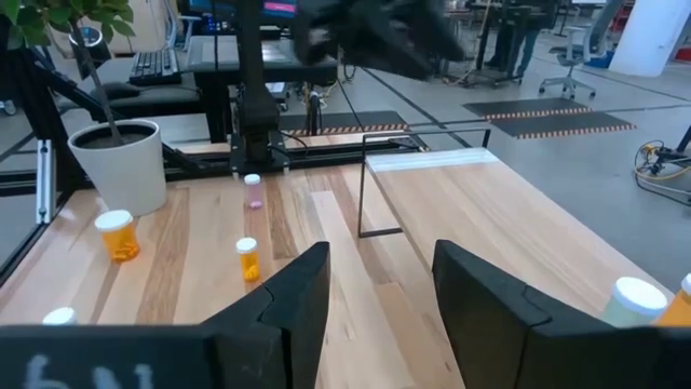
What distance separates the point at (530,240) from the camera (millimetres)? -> around 360 mm
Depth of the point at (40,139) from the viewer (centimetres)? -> around 61.9 cm
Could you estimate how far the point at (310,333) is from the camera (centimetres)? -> around 8.0 cm
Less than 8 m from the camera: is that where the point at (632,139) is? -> yes
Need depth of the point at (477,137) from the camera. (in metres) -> around 3.228 m
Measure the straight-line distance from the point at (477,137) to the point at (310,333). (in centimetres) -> around 341.4 cm
